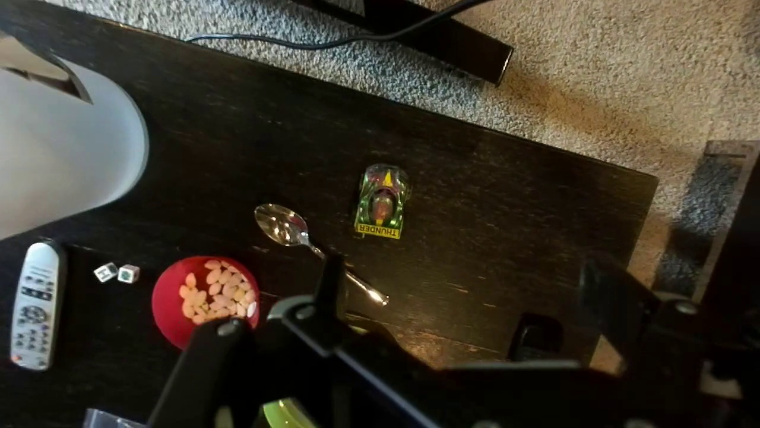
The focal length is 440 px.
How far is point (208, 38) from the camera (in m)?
0.920
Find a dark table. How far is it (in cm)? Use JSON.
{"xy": [504, 197], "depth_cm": 52.6}
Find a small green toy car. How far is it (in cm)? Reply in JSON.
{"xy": [381, 201], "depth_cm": 48.1}
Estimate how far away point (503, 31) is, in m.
0.873
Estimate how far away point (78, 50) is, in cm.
49.6
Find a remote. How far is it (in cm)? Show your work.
Pixel: (36, 307)
Opposite edges: (14, 301), (60, 308)
Size in pixels = √((60 − 14)² + (308 − 301)²) = 47 px
Physical size ≈ 5.2 cm
Distance from the camera = focal length × physical size / size in pixels = 440 × 5.2 / 47 = 48.7 cm
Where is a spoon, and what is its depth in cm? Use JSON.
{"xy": [282, 224], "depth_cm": 51.2}
